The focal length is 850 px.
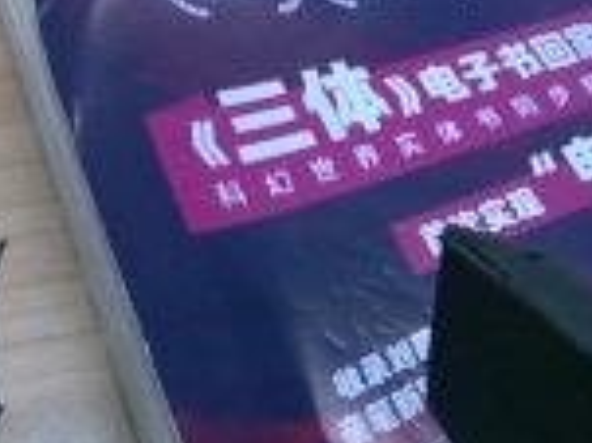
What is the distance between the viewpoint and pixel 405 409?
0.429 ft

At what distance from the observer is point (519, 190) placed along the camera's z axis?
165 mm

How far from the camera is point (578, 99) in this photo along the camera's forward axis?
185 millimetres

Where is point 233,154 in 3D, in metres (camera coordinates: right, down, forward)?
(-0.011, -0.011, 0.146)

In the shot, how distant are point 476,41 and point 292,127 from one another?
0.05m

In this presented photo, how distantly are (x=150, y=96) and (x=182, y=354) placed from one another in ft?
0.16

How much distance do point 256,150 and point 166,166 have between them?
0.02 metres

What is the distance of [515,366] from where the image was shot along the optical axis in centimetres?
7.8

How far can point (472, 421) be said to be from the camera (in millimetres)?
86

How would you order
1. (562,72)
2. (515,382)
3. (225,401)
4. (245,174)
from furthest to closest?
1. (562,72)
2. (245,174)
3. (225,401)
4. (515,382)

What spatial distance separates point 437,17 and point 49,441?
118 millimetres

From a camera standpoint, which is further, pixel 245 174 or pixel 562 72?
pixel 562 72

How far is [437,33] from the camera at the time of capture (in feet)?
0.60

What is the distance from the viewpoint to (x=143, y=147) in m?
0.14

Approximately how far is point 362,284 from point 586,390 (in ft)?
0.24

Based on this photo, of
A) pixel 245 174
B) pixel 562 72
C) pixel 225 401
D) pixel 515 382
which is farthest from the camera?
pixel 562 72

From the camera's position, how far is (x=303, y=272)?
0.453ft

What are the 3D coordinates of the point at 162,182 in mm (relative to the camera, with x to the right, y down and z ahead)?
(-22, -6, 136)

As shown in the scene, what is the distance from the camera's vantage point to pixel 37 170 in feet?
0.48

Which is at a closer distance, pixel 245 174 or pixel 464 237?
pixel 464 237

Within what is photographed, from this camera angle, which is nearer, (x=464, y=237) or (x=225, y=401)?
(x=464, y=237)

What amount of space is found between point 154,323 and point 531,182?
80 mm

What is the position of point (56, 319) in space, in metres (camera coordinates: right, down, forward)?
(-0.039, 0.016, 0.134)
